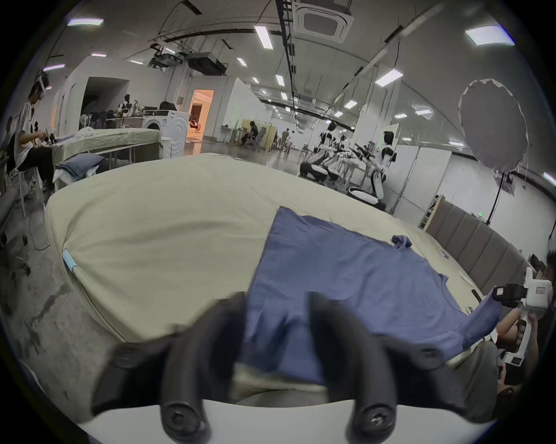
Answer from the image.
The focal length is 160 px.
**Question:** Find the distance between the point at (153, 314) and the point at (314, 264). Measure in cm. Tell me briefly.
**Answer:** About 27.1 centimeters, straight-line.

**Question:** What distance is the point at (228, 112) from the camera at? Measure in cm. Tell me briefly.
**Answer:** The camera is 590.0 centimeters from the point at (228, 112).

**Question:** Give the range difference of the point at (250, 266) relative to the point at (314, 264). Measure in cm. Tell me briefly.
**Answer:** Approximately -4.6 centimeters.

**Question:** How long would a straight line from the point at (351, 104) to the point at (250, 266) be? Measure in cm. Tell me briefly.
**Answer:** Close to 822.7 centimeters.

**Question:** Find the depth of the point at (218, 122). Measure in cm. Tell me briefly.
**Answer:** That's 595.1 centimeters.

